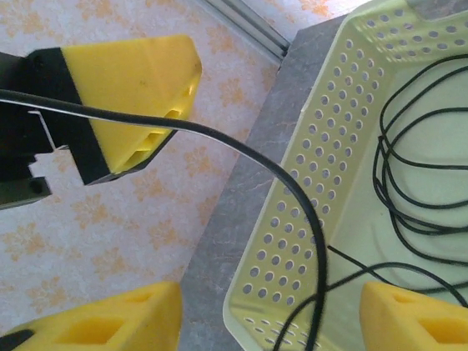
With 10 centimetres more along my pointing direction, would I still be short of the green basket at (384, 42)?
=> yes
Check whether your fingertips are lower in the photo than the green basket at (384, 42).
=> yes
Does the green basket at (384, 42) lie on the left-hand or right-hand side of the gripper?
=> right
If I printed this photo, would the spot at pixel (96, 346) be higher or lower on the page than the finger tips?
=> lower
